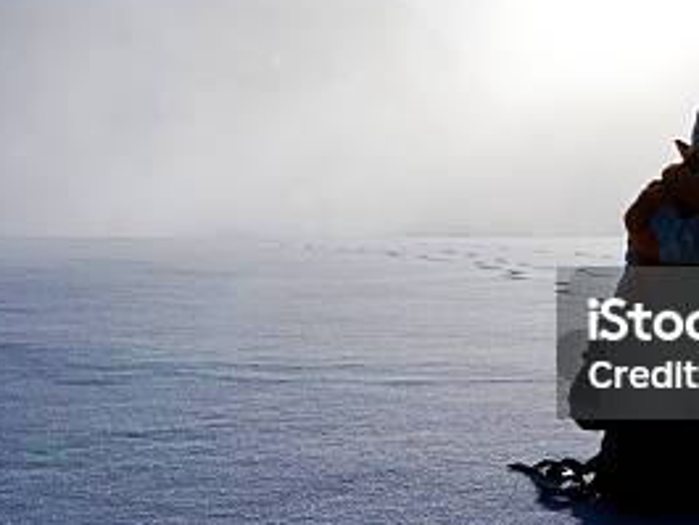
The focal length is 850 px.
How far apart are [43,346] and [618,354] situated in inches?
168

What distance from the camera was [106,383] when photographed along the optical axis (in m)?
4.97

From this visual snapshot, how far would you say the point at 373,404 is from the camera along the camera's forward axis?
4.54m

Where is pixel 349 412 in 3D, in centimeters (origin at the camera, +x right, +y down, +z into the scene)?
(1, 74, 438)

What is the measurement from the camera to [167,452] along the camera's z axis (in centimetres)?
365

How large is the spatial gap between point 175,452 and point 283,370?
6.02 ft

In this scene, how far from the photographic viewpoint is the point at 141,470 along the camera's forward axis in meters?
3.40

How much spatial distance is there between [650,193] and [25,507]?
251 cm

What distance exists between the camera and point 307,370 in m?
5.45

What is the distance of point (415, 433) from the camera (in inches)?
157

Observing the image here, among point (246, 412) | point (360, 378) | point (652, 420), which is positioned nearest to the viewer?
point (652, 420)

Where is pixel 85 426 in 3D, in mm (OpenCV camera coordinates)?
(-1178, 723, 4049)

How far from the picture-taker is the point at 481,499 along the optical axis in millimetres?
3116

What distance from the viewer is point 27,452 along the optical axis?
3.61m

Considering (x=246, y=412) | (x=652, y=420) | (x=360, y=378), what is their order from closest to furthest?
1. (x=652, y=420)
2. (x=246, y=412)
3. (x=360, y=378)

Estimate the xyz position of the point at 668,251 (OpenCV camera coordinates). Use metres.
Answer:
(1.23, -0.04, 3.19)

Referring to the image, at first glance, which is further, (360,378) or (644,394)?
(360,378)

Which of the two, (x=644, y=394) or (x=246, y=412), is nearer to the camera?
(x=644, y=394)

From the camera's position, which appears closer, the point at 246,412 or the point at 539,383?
the point at 246,412

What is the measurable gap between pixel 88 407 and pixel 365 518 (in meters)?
2.02

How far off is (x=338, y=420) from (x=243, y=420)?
451 millimetres

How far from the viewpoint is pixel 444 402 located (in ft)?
15.2

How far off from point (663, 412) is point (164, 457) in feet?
6.41
